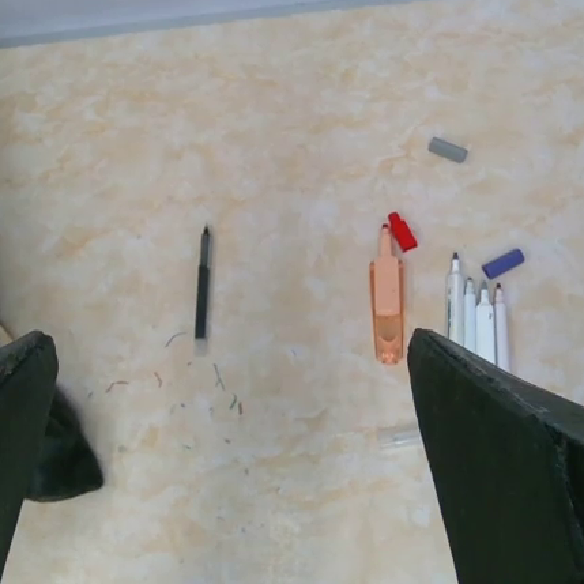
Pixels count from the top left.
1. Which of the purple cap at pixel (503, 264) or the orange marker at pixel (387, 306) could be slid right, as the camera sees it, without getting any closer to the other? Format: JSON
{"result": "the purple cap"}
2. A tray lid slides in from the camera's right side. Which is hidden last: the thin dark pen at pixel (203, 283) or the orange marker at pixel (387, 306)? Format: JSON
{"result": "the thin dark pen"}
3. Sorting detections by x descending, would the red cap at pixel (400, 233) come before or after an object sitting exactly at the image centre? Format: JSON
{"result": "before"}
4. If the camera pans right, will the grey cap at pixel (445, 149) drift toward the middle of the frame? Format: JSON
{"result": "yes"}
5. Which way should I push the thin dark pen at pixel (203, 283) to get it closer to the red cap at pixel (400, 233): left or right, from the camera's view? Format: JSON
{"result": "right"}
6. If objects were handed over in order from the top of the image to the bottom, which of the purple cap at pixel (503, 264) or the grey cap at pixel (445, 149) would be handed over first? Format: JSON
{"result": "the grey cap"}
